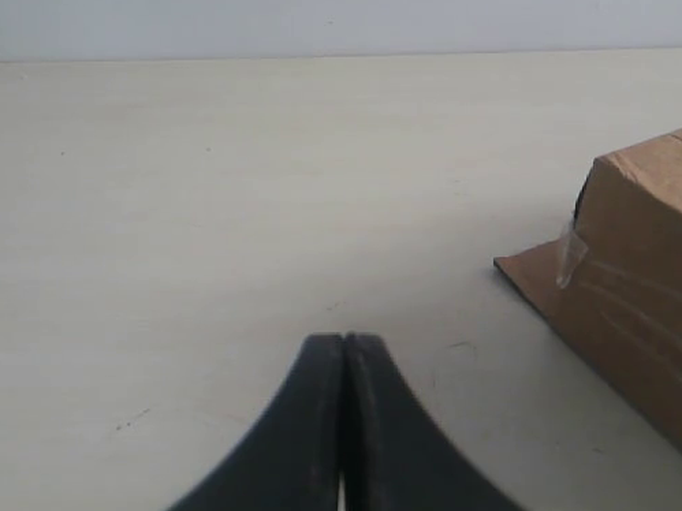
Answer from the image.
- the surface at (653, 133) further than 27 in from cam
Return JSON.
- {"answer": false}
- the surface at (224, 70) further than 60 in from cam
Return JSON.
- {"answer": false}
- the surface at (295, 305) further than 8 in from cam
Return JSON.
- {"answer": true}
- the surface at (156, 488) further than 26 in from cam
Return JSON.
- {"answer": false}
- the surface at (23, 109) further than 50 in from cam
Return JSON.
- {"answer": false}
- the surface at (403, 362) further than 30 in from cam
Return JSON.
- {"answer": false}
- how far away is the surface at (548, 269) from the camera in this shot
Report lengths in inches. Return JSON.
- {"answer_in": 15.7}
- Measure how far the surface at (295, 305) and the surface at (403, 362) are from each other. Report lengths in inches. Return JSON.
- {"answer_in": 2.9}
